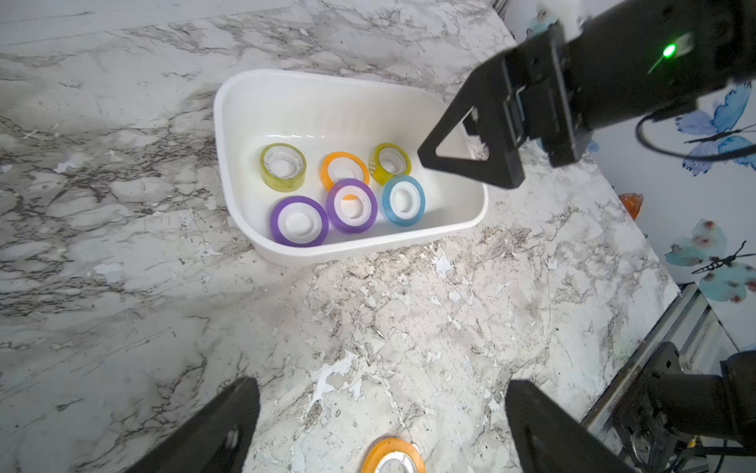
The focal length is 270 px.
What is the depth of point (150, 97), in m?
0.247
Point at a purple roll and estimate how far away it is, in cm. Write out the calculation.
Location: (347, 224)
Endpoints: (326, 206), (377, 206)
Span in pixels = 377 - 326 = 51 px
True span ≈ 5.3 cm
Distance from the camera = focal length · true span / span in pixels = 270 · 5.3 / 51 = 28.1 cm
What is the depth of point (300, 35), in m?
0.348
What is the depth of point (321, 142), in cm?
29.4
